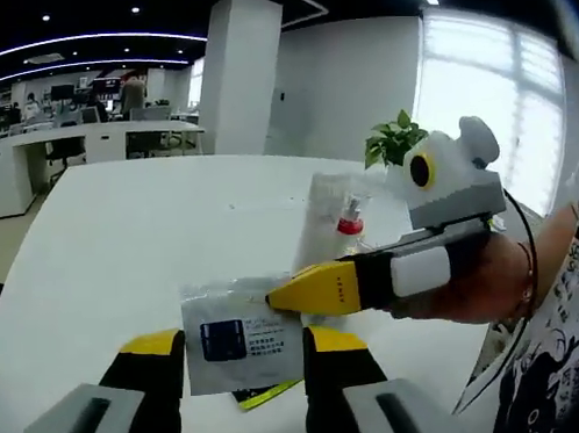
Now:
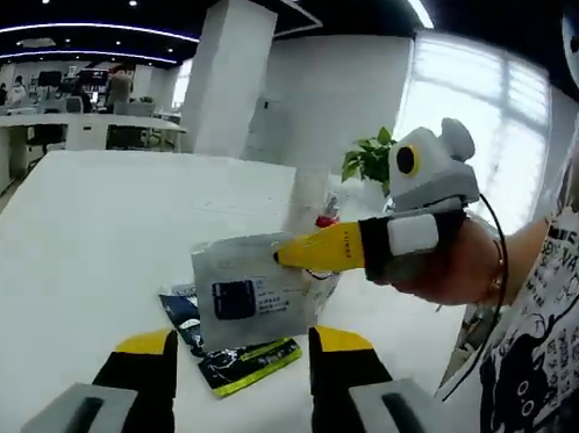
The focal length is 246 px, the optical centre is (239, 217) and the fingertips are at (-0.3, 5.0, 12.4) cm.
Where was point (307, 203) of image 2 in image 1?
[325, 213]
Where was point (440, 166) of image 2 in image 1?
[458, 177]
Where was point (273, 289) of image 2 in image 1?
[266, 329]
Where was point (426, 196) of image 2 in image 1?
[444, 212]
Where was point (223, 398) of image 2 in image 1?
[248, 411]
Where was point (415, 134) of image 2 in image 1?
[429, 139]
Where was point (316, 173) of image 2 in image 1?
[330, 183]
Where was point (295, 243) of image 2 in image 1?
[287, 286]
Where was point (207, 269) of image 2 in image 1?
[197, 309]
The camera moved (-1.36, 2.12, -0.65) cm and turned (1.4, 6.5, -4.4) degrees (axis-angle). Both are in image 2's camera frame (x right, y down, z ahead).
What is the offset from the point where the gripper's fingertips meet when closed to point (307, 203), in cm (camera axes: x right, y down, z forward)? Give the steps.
Same point in image 1: (325, 213)
Lens distortion: small
Without the rotation = (325, 213) rotated by (-1.4, -6.5, 4.4) degrees = (295, 224)
Disparity in y = 224 − 203 = 21 px
Pixels from centre = 224 − 217 = 7 px
Depth = (focal length × move down − pixels from centre × move ahead) ÷ disparity = (246 × 2.12 − 7 × (-0.65)) ÷ 21 = (521.52 − (-4.55)) ÷ 21 = 526.07 ÷ 21 = 25.1 cm
Right of the camera ≈ 7.2 cm
Down from the camera ≈ -1.5 cm
From the fingertips = (right, down, depth) − fingertips = (7.2, -1.5, 25.1) − (-0.3, 5.0, 12.4) = (7.5, -6.5, 12.7) cm
Between the fingers? no
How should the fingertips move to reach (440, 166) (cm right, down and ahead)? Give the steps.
Same point in image 1: (458, 177)
Lens distortion: too large to triangulate
Depth by eye ≈ 13.2 cm
Right of the camera ≈ 14.7 cm
Down from the camera ≈ -3.8 cm
From the fingertips = (right, down, depth) − fingertips = (14.7, -3.8, 13.2) − (-0.3, 5.0, 12.4) = (15.0, -8.8, 0.8) cm
Between the fingers? no
